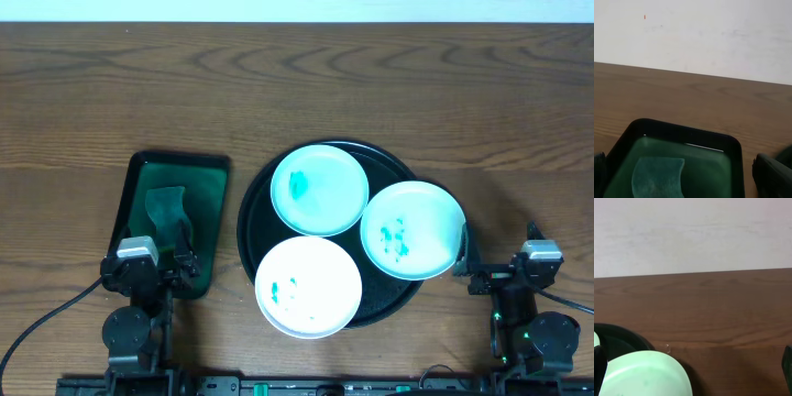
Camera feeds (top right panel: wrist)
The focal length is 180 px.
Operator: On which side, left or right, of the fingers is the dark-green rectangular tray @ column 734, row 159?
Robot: right
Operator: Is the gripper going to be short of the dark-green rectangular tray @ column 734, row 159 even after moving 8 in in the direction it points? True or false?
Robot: False
